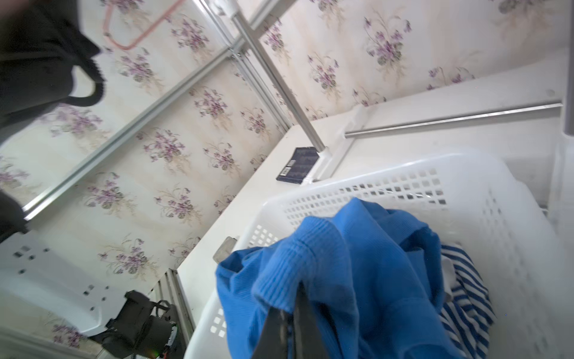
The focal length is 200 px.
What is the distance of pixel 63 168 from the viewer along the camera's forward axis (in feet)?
1.859

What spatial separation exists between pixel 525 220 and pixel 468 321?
9.4 cm

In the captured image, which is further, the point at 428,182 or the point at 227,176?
the point at 227,176

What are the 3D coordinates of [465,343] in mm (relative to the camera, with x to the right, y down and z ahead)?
(150, 131, 171)

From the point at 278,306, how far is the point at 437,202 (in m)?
0.249

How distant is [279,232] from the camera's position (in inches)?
16.00

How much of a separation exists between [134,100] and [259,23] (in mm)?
469

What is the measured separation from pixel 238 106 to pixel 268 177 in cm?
34.7

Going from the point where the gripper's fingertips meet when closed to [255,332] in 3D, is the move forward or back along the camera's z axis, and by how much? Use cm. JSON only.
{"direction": "forward", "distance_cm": 6.7}

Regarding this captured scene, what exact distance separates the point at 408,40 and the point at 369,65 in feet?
0.354

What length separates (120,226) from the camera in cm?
64.6

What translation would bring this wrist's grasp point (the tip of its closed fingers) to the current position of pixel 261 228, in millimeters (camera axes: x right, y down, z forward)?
(-52, 39, 287)

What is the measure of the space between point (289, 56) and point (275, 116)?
28.3 centimetres

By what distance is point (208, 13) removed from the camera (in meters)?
0.748

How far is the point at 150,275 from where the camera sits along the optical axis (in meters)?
0.700

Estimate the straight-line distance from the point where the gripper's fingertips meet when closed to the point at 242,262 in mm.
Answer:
206

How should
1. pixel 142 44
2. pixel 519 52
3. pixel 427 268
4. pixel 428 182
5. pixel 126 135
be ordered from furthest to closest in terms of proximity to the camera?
1. pixel 142 44
2. pixel 126 135
3. pixel 519 52
4. pixel 428 182
5. pixel 427 268

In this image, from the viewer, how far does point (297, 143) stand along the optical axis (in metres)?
0.765

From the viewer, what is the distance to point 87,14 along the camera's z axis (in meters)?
0.581

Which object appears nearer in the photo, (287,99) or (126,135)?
(287,99)

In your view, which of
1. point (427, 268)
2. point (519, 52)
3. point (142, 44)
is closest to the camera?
point (427, 268)

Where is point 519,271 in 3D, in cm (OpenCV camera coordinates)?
(16.1, 6.1, 14.0)

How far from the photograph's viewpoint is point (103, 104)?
2.005 feet

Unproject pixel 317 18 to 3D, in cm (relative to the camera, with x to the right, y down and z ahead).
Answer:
(8.3, -42.5, 57.4)

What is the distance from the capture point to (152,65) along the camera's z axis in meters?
0.678

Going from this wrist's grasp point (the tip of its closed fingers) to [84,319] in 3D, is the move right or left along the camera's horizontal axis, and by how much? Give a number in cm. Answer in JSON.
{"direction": "left", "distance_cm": 34.4}

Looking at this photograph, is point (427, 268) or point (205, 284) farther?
point (205, 284)
